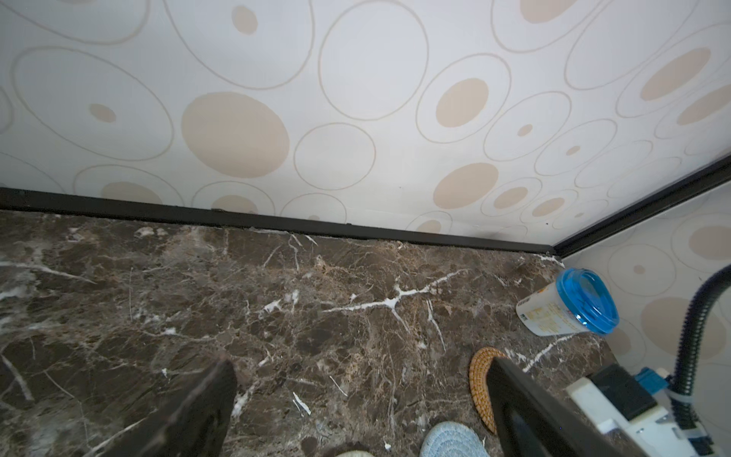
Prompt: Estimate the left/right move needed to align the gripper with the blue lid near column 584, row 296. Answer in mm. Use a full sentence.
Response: Lining my fingers up with the blue lid near column 584, row 296 takes a sideways move of 329 mm to the right.

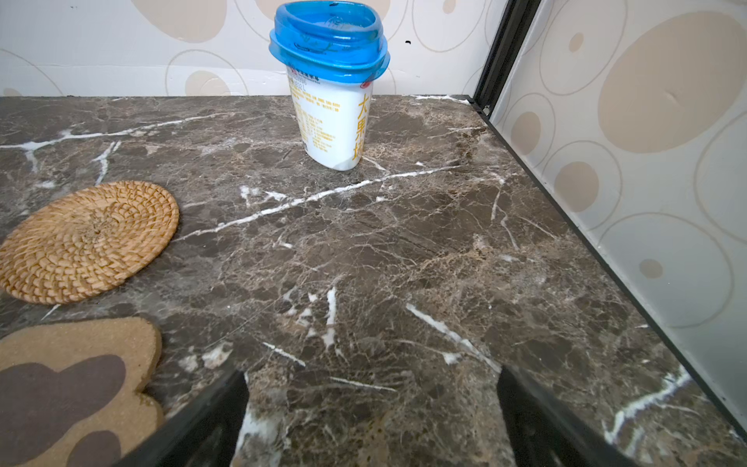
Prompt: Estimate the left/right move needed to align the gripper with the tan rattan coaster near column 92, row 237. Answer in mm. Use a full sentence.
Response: Lining my fingers up with the tan rattan coaster near column 92, row 237 takes a sideways move of 209 mm to the left.

